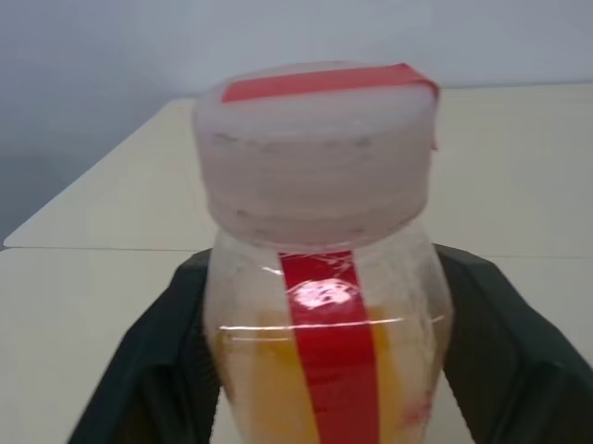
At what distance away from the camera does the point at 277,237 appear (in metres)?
0.06

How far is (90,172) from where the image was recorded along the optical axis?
376mm

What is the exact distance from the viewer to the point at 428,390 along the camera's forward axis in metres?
0.07

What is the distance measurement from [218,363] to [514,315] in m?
0.05

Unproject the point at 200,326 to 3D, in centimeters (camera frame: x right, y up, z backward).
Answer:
(-1.7, -1.8, -6.5)

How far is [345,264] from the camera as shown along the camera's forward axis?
0.202ft

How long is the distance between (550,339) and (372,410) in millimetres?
33

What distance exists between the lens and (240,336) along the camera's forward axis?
0.202 feet

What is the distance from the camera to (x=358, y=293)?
60 millimetres

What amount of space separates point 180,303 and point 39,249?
26.9 cm

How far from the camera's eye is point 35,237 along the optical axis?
28.5 cm

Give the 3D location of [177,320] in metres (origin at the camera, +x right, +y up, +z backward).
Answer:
(-0.021, -0.017, -0.063)

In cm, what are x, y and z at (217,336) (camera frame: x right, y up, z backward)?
(-1.4, -2.0, -6.4)

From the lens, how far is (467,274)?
0.07m

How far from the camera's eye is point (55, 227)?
29.5cm
